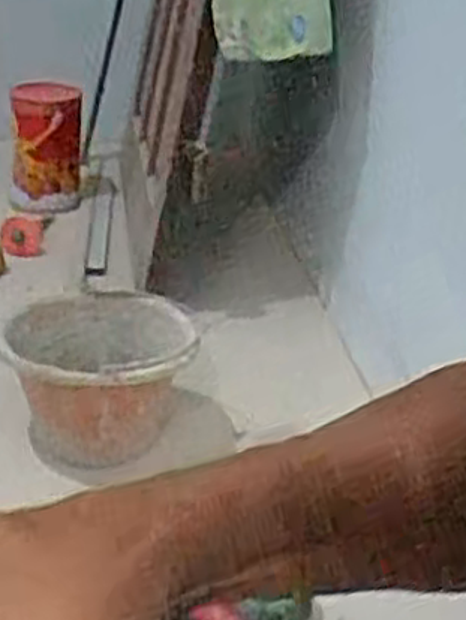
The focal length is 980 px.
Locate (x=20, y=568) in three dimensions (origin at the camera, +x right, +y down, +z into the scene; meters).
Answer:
(-0.068, 0.082, 0.322)

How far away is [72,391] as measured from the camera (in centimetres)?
120.0

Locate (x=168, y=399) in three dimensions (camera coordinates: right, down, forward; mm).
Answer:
(-85, 116, 1307)

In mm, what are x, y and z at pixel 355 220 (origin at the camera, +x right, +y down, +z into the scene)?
(211, -154, 1674)

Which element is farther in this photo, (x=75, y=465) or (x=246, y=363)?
(x=246, y=363)

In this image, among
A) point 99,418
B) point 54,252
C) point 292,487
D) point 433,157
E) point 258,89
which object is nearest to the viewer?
point 292,487

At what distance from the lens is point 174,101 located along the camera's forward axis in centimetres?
172.6

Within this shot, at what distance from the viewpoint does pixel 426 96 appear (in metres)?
1.565

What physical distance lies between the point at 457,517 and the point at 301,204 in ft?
4.065

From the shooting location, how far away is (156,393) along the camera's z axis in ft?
4.165

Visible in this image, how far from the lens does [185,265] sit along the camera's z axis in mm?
1618

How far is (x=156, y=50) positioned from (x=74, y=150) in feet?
1.204

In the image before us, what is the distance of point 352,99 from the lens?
157.7 centimetres

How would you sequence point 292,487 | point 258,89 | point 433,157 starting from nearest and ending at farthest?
point 292,487 → point 258,89 → point 433,157

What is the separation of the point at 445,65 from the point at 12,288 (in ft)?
2.865

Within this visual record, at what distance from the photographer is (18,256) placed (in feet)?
5.908

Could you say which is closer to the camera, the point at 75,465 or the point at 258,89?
the point at 75,465

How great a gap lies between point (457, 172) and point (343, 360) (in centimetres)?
39.3

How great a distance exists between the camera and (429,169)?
1671mm

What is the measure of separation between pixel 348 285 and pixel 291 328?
0.424ft

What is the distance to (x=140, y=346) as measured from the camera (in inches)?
51.81

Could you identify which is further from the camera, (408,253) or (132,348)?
(408,253)

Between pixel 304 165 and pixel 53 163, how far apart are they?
0.695 m
